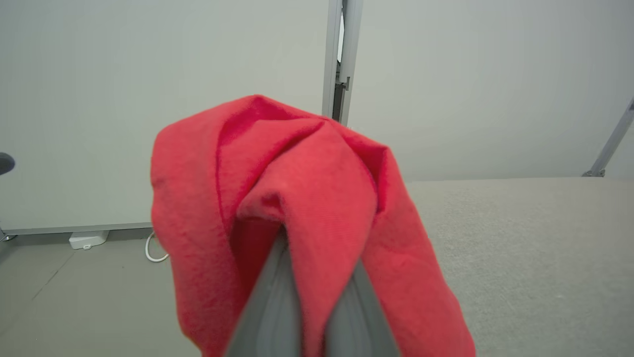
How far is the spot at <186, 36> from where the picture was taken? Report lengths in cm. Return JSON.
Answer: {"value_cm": 51.1}
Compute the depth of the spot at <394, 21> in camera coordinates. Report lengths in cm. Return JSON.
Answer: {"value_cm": 56.0}
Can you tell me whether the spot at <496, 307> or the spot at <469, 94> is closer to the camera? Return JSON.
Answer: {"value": "spot at <496, 307>"}
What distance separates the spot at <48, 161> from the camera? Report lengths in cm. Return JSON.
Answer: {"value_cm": 58.1}
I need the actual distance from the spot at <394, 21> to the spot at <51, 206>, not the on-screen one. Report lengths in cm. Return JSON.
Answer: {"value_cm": 102.7}
